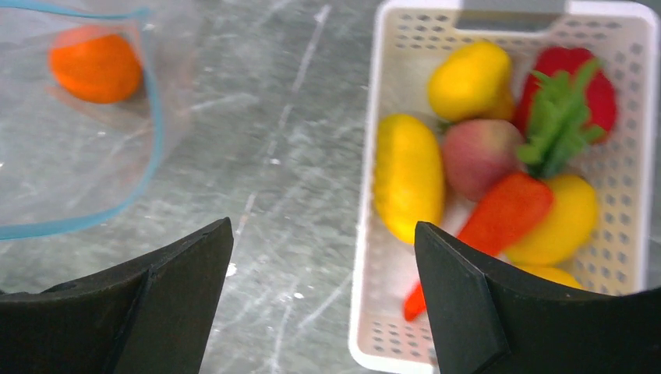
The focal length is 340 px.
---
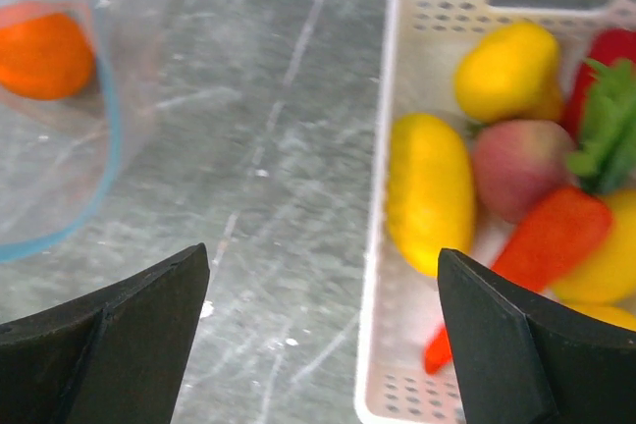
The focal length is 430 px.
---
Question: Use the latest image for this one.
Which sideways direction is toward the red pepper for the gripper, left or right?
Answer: right

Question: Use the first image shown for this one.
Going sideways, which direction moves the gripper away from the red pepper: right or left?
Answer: left

